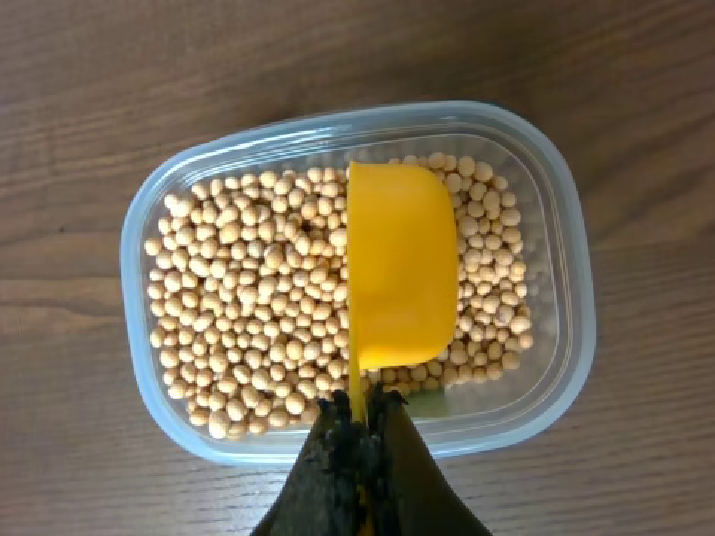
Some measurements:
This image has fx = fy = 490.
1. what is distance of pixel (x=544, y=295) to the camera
Roughly 172 mm.
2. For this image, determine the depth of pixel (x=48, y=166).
It's roughly 257 mm from the lens.
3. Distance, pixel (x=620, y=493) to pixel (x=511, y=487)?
That's roughly 48 mm.
